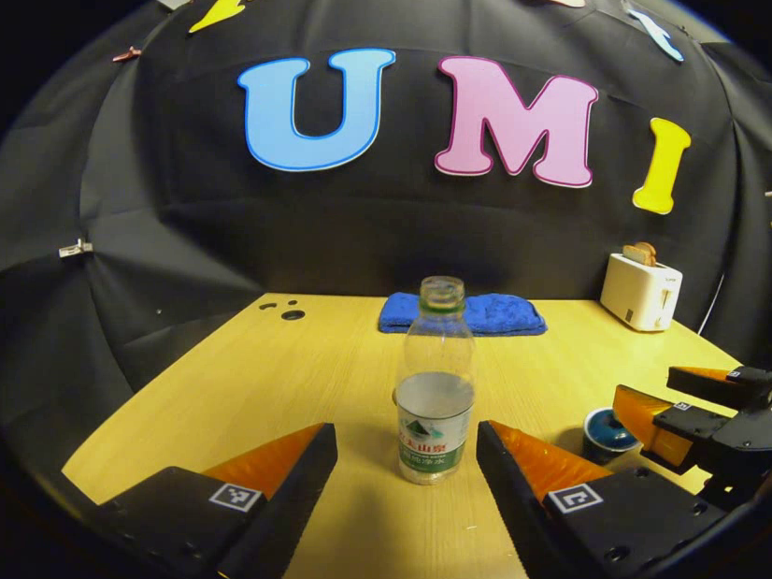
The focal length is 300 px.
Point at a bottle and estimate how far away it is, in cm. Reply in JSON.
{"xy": [436, 390], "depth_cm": 19.7}
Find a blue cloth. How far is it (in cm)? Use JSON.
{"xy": [498, 315], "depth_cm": 58.0}
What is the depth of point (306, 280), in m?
0.66
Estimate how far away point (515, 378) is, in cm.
42.1
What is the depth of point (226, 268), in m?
0.62
